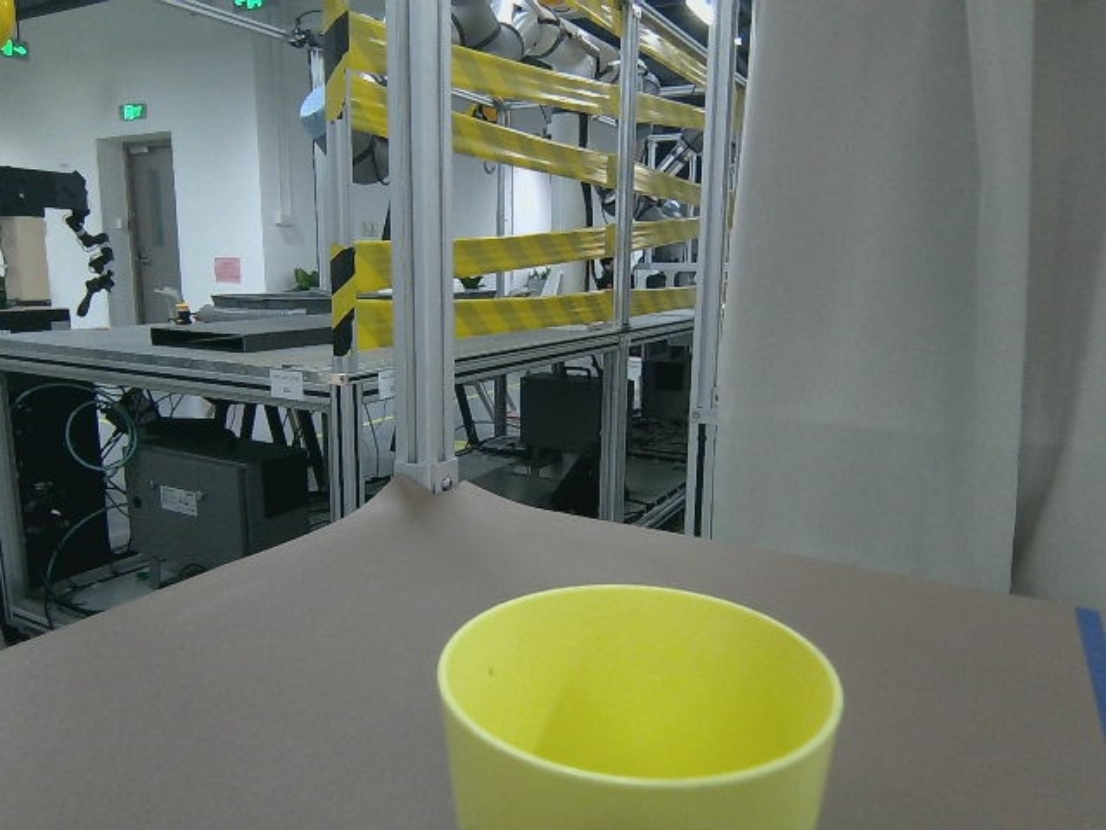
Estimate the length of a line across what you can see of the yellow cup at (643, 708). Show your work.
Real span: about 7.2 cm
Opposite edges: (444, 708), (840, 708)
Span in pixels = 840 - 444 = 396 px
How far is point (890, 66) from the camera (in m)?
0.94
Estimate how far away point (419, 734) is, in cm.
30.3
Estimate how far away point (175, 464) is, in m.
2.11
